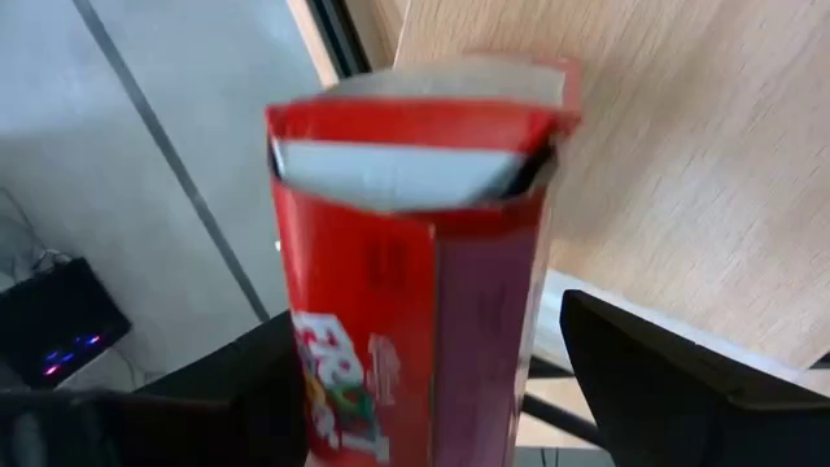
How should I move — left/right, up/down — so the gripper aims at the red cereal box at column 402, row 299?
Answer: 1.2 centimetres left, 2.8 centimetres up
